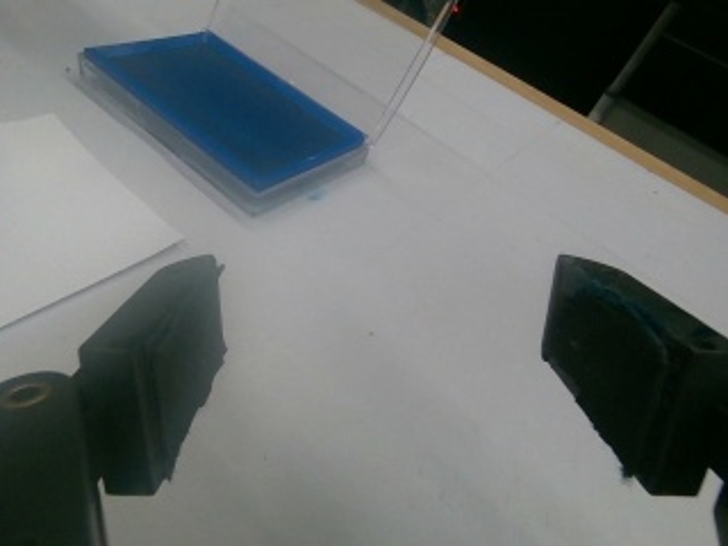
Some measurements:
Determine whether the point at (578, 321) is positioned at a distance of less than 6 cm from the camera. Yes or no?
No.
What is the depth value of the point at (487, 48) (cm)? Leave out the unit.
178.5
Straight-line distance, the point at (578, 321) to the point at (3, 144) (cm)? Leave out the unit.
23.6
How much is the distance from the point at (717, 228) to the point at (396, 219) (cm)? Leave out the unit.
25.7
